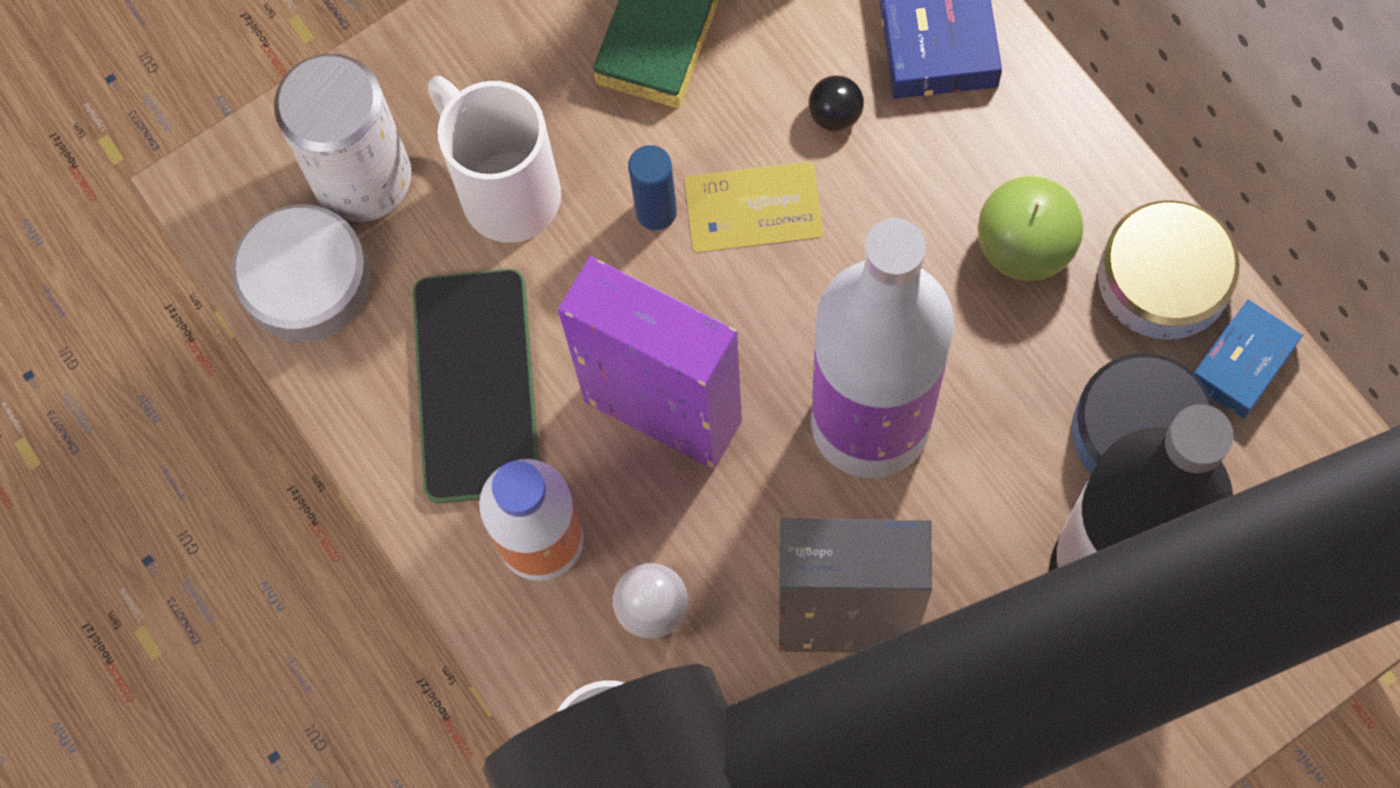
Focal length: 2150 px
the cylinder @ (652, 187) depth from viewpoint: 1.34 meters
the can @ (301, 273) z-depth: 1.37 meters
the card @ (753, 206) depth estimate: 1.41 meters
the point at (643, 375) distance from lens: 1.24 meters
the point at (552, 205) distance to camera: 1.40 meters
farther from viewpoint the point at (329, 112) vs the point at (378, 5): the point at (378, 5)
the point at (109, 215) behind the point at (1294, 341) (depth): 0.85 meters
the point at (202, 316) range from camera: 2.16 meters
